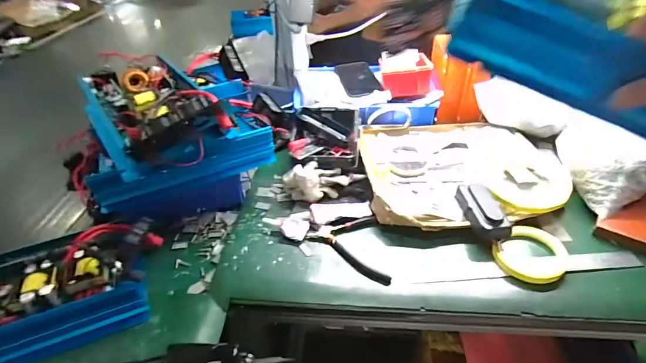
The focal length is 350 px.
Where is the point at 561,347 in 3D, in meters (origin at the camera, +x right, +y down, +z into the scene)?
(0.642, 0.446, 0.949)

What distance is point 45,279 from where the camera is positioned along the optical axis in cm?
45.9

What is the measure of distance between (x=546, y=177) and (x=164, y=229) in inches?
24.53

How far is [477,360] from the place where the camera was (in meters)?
1.012

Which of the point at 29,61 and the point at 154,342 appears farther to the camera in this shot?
the point at 29,61

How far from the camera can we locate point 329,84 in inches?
29.64

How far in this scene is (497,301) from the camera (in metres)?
0.452

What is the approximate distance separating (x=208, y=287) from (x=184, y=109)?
0.244 m

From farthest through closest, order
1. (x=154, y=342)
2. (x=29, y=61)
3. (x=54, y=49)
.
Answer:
(x=54, y=49) > (x=29, y=61) > (x=154, y=342)

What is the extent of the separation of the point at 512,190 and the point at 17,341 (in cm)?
70.6

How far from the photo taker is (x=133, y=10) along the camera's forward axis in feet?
7.172

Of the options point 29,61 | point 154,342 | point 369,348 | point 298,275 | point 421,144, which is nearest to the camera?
point 154,342

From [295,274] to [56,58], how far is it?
1.520 meters

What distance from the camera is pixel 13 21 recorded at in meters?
1.315

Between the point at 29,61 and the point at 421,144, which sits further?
the point at 29,61

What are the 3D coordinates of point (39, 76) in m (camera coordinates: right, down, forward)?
(-1.068, -0.396, 1.328)

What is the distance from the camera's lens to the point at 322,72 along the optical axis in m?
0.792

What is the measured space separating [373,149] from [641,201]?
43.6 cm

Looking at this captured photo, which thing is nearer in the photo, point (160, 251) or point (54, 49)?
point (160, 251)

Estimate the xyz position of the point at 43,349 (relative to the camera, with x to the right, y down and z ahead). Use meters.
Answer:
(-0.315, 0.190, 0.398)

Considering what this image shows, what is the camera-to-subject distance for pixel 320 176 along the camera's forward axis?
0.601 metres

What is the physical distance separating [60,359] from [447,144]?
67.0 centimetres

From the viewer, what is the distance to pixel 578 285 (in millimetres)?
463
